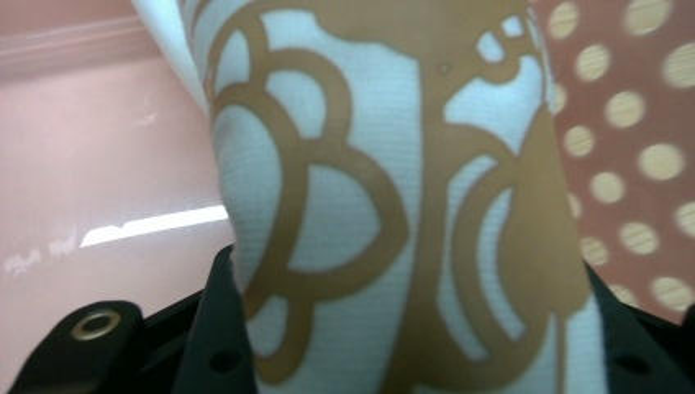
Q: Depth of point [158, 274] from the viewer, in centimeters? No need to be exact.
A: 12 centimeters.
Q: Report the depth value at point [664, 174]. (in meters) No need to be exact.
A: 0.08 meters.
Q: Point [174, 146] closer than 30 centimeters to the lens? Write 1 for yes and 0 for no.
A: 1
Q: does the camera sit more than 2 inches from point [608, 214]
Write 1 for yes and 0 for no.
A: 1
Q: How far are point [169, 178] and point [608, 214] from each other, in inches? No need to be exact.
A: 6 inches.
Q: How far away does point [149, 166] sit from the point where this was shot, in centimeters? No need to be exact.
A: 13 centimeters.
